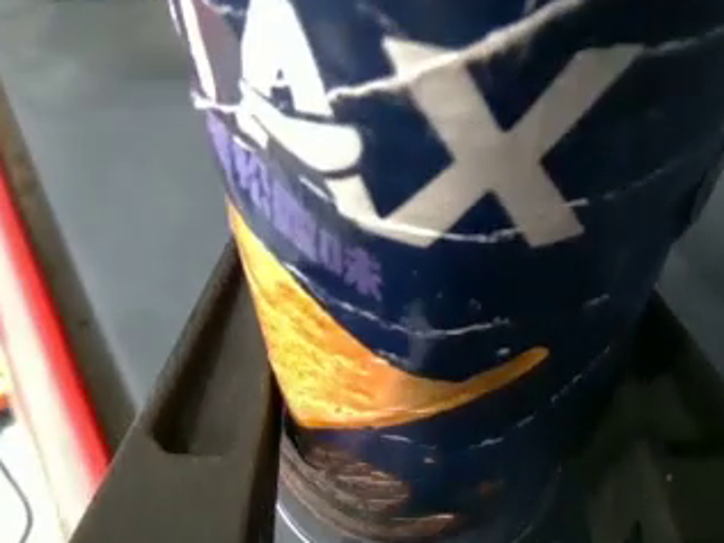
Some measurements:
Q: Looking at this photo, would you say the point at (x=5, y=3) is nearer to the camera than the point at (x=113, y=324)?
A: No
Q: what is distance of the point at (x=713, y=234) to the camera
Use a full sentence.
A: The z-distance from the camera to the point at (x=713, y=234) is 8.4 inches.
Q: Which is nearest the camera out of the point at (x=150, y=88) and the point at (x=81, y=264)? Use a full sentence.
A: Measured from the camera, the closer of the point at (x=150, y=88) and the point at (x=81, y=264) is the point at (x=81, y=264).
